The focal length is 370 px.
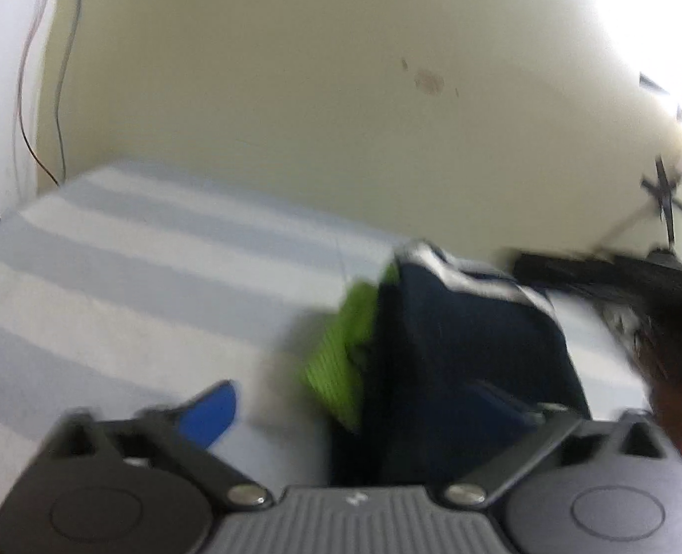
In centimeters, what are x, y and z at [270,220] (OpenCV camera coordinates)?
(-9.3, -7.6, 48.9)

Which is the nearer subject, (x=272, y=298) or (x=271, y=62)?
(x=272, y=298)

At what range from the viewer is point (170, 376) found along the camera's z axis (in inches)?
8.65

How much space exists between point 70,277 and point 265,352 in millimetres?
190

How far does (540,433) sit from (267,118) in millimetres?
496

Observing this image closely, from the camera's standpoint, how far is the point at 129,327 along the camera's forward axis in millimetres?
244

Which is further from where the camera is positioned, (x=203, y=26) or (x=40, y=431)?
(x=203, y=26)

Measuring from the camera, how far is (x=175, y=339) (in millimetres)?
251

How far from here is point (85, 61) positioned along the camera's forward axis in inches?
15.78

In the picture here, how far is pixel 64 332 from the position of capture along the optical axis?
0.710 ft

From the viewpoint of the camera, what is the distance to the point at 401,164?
0.507 metres

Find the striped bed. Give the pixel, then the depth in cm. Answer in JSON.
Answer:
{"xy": [122, 279], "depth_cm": 29.2}

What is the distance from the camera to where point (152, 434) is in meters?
0.079

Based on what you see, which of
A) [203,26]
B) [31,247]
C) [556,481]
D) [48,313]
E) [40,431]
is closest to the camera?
[556,481]

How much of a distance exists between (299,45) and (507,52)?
0.286 m

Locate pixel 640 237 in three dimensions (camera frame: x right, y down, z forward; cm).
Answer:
(57.8, -9.1, 55.3)

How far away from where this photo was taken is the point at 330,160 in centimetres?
50.6

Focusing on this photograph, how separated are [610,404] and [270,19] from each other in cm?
63.3

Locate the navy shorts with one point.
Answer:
[471, 354]
